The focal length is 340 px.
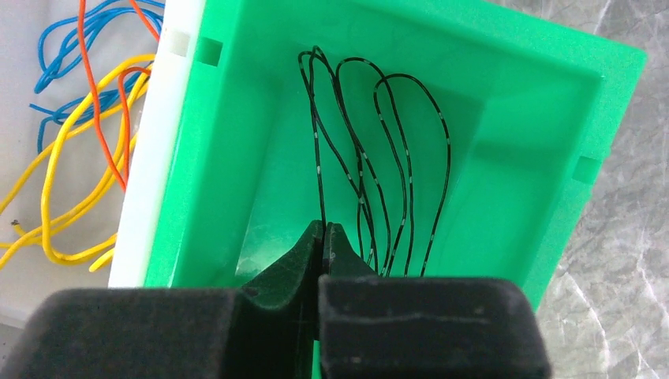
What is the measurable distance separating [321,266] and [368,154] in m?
0.084

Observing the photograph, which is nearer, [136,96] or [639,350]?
[136,96]

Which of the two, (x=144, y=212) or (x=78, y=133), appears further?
(x=78, y=133)

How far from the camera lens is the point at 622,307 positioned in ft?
0.614

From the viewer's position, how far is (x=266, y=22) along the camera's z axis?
111 millimetres

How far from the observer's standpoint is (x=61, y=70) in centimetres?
16.7

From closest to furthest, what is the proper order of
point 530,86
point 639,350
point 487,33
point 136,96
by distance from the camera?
point 487,33
point 530,86
point 136,96
point 639,350

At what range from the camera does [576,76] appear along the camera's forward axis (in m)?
0.097

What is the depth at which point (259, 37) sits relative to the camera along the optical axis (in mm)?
112

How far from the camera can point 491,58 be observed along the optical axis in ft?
0.347

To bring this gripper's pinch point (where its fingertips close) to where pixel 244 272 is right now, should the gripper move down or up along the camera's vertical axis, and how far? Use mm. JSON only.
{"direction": "down", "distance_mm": 27}

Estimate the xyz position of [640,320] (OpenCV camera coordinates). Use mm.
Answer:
(167, 74, 188)

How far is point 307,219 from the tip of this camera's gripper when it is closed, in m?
0.032

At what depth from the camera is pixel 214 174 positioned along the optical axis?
0.111 metres

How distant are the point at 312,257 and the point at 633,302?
19.5cm

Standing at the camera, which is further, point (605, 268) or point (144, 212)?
point (605, 268)

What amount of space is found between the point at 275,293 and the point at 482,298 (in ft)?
0.166

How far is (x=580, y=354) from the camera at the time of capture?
0.631 feet

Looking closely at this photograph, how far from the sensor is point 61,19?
0.163 meters

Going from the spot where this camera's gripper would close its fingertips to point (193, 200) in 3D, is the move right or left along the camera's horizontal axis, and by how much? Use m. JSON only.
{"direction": "left", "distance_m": 0.039}

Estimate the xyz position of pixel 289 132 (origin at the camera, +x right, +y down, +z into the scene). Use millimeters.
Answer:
(-26, -28, 171)

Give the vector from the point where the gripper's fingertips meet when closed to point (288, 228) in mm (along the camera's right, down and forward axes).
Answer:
(-22, 3, 31)

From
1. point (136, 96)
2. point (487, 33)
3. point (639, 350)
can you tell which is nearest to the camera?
point (487, 33)

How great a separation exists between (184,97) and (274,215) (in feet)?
0.302

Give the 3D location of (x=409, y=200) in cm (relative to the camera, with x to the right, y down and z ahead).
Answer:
(3.5, 0.7, 17.5)

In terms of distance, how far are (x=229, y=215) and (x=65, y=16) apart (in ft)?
0.422

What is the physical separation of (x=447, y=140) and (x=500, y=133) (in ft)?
0.092
